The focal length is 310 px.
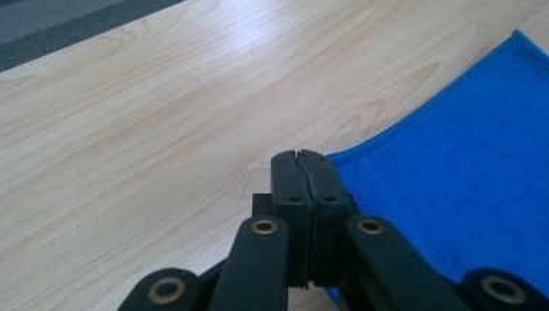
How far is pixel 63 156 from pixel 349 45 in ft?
0.761

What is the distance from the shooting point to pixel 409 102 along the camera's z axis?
23.9 cm

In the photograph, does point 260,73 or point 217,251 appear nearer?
point 217,251

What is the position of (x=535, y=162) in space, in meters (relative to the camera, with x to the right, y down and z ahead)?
(0.179, 0.005, 0.217)

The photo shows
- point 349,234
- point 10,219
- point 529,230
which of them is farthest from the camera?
point 529,230

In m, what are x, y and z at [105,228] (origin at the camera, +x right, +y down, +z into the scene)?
(-0.097, 0.042, 0.173)

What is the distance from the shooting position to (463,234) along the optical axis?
0.187 meters

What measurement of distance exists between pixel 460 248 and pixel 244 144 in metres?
0.146

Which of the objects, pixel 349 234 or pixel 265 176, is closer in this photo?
pixel 349 234

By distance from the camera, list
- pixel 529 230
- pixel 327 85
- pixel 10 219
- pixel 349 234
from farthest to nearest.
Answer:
pixel 327 85
pixel 529 230
pixel 10 219
pixel 349 234

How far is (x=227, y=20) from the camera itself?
27.1 cm

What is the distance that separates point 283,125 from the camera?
0.720 ft

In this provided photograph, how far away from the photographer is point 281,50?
257mm

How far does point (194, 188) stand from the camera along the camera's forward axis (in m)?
0.190

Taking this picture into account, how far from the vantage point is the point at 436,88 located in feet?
0.818

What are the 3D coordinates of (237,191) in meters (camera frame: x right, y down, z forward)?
(-0.023, 0.022, 0.191)

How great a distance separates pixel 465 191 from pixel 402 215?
1.88 inches

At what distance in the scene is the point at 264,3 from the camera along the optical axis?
28.6cm

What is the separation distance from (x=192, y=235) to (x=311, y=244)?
0.111 m

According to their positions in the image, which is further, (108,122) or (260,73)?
(260,73)

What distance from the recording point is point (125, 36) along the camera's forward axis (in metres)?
0.251

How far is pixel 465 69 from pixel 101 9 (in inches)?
50.61

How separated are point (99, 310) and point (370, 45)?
10.61 inches
